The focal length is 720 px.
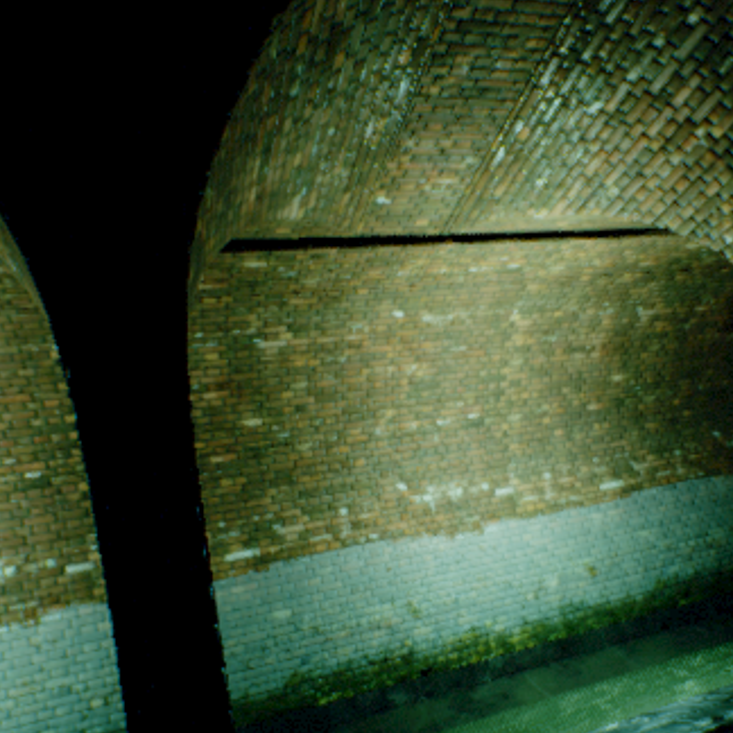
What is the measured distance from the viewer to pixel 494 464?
30.3ft

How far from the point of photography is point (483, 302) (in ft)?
28.1

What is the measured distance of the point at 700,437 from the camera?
1017 cm

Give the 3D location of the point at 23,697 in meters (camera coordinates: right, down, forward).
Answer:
(-3.35, 3.29, 7.20)

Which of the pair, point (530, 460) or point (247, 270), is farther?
point (530, 460)

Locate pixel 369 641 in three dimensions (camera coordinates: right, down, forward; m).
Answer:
(0.05, 3.19, 8.09)

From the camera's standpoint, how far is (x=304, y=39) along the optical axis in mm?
4121

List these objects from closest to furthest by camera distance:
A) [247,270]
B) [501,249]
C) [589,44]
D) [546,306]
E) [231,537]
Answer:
[589,44] → [247,270] → [501,249] → [231,537] → [546,306]

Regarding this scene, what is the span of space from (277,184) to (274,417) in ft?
12.2

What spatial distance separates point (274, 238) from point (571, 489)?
5.24 meters

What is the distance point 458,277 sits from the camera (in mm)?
7864

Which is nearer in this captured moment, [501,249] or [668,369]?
[501,249]

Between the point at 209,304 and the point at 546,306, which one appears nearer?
the point at 209,304

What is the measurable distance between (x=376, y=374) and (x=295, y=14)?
5.18m

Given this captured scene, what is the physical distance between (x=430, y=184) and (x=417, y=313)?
221 centimetres

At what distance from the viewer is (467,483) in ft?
29.8

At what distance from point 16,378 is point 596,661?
7050mm

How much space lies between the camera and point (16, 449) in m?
7.72

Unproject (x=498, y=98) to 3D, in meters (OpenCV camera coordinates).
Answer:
(1.00, -1.95, 5.53)

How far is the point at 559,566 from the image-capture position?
897 centimetres

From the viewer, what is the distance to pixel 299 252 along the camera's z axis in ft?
22.3

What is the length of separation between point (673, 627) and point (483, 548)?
110 inches

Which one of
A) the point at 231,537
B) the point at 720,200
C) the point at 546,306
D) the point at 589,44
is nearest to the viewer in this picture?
the point at 589,44
